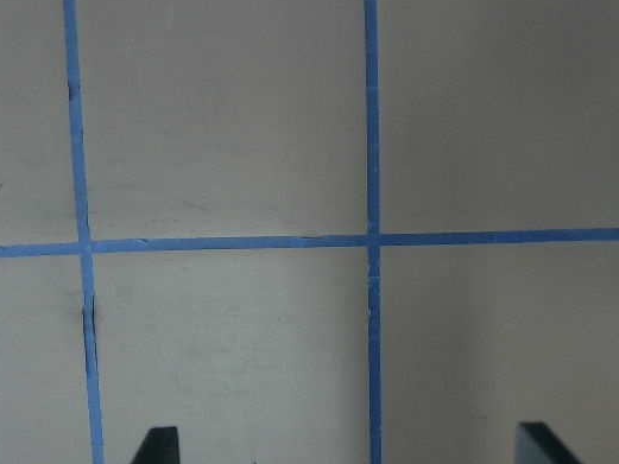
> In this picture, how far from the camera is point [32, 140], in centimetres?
44.8 centimetres
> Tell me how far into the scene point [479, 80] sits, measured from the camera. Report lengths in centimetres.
43.3 centimetres
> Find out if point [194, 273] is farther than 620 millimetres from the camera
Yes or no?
no
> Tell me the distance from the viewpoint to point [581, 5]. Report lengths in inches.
16.8 inches
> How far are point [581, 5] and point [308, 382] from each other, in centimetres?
36.9 centimetres
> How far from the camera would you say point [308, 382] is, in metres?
0.459 metres
